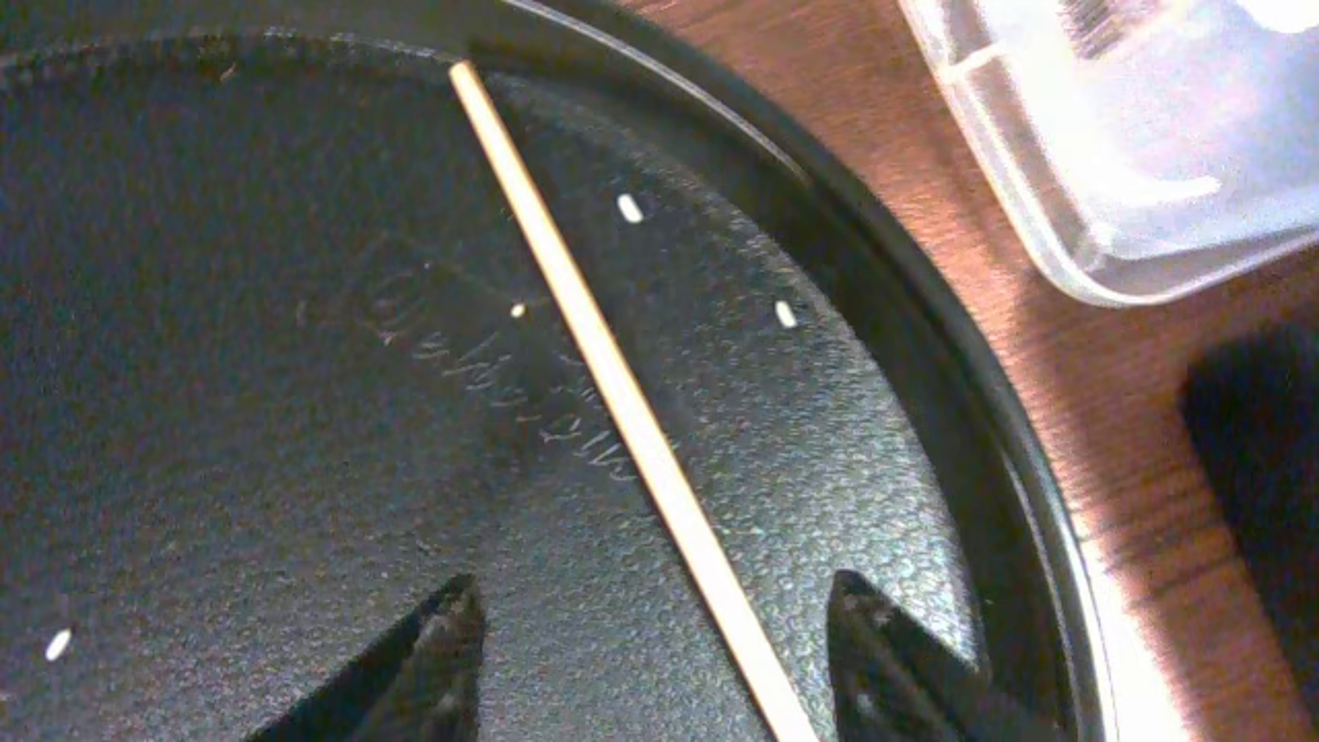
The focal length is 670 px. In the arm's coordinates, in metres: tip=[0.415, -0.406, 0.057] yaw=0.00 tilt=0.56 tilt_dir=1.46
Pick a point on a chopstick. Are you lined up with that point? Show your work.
Chopstick: at (621, 390)
Where the gripper would land: (638, 547)
Gap right in the image ≈ -0.004 m
Gap up in the image ≈ 0.035 m
Image right, in the arm's axes = (cos(yaw), sin(yaw)) = (cos(0.00), sin(0.00)) = (1.000, 0.000)
Image up, in the arm's axes = (-sin(yaw), cos(yaw)) = (0.000, 1.000)
Move = gap right × image right + gap up × image up = -0.004 × (1.000, 0.000) + 0.035 × (0.000, 1.000) = (-0.004, 0.035) m
New position = tip + move = (0.415, -0.406) + (-0.004, 0.035) = (0.411, -0.371) m
Length of the move = √((-0.004)² + 0.035²) = 0.035 m
Lined up (within 0.02 m)? 0.035 ≥ 0.02, so no
